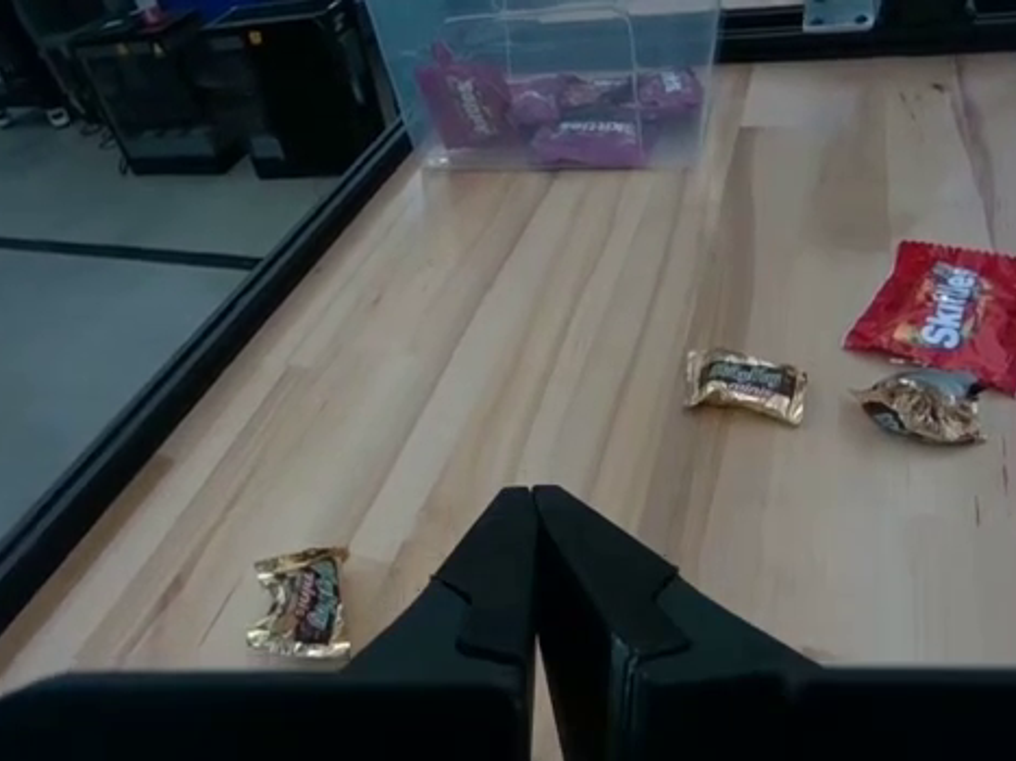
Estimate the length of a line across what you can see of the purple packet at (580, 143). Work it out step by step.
Real span ≈ 8.1 cm
Edge pixels: (531, 143), (649, 143)
Span in the image = 649 - 531 = 118 px
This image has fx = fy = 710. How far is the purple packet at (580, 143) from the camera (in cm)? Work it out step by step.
Depth = focal length × real span / span in the image = 710 × 8.1 / 118 = 48.7 cm
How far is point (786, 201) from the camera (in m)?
0.428
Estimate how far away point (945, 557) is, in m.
0.250
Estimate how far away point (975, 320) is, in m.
0.314
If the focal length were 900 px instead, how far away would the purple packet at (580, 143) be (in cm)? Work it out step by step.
Depth = focal length × real span / span in the image = 900 × 8.1 / 118 = 61.8 cm
